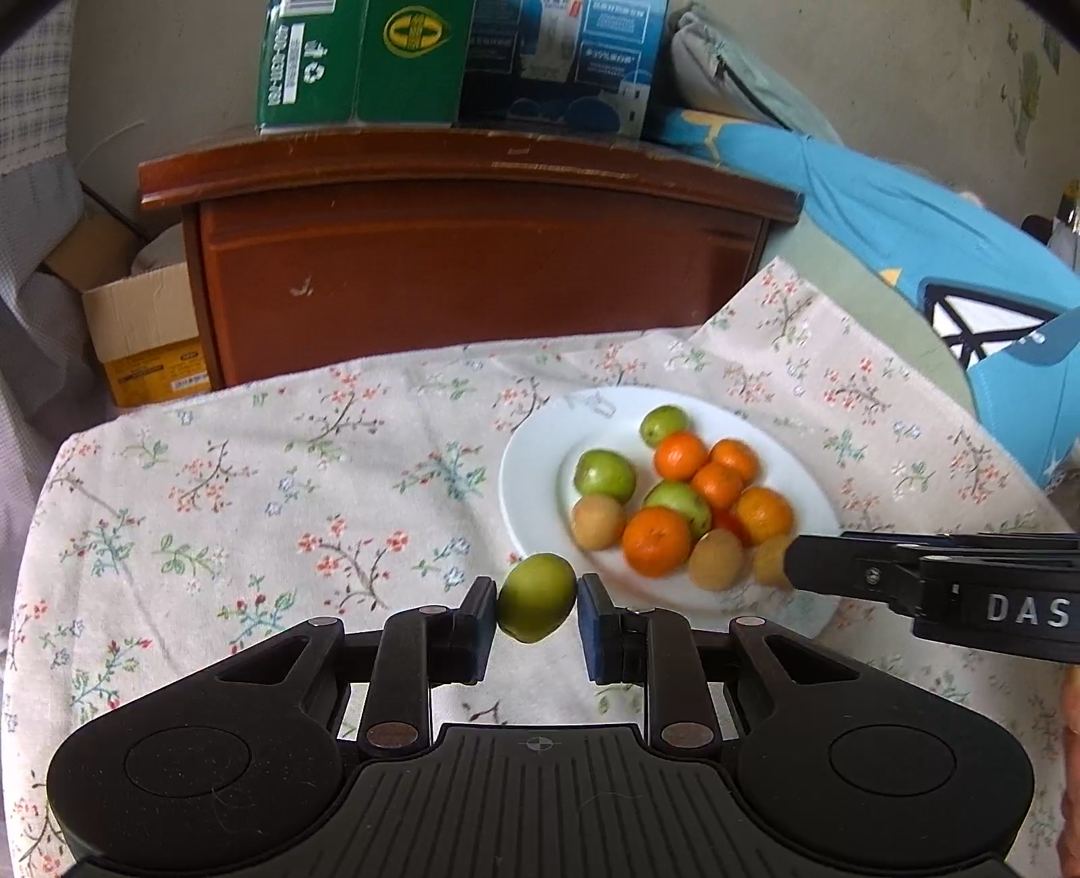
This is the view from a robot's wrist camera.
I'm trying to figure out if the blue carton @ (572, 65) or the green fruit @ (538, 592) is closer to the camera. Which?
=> the green fruit
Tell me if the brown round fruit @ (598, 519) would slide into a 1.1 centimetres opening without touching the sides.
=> no
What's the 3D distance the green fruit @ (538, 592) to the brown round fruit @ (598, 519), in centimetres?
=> 9.3 centimetres
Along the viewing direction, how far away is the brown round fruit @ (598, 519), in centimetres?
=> 23.1 centimetres
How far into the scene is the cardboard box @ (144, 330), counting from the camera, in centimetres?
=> 32.8 centimetres
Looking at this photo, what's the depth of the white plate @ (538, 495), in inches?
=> 10.1 inches
